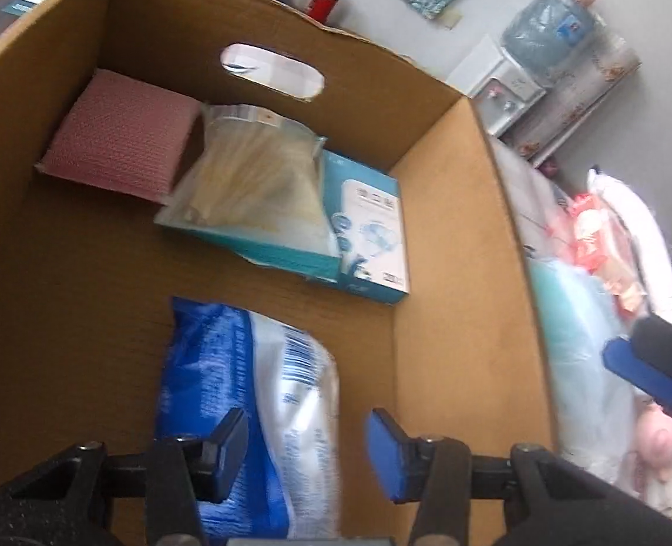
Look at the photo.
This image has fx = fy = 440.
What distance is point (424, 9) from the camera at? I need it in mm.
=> 1580 mm
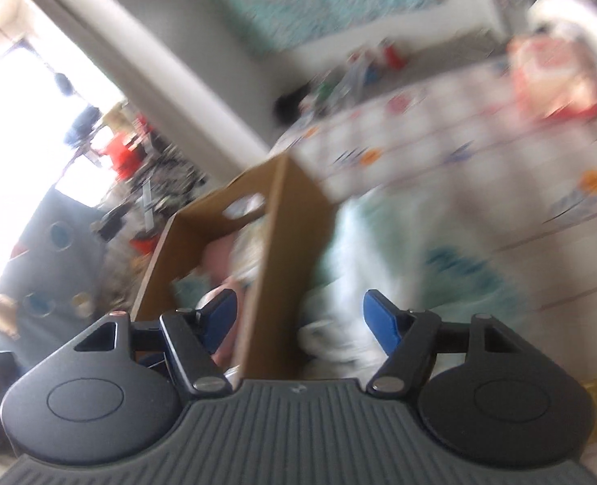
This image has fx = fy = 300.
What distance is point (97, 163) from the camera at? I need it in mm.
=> 2374 mm
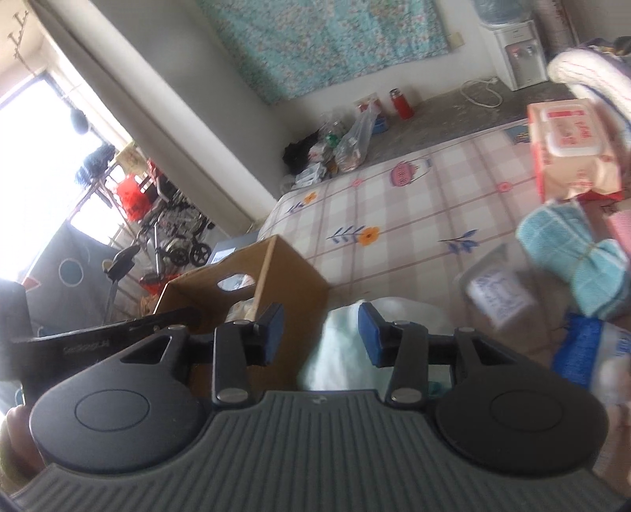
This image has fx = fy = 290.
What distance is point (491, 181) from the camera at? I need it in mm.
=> 384 mm
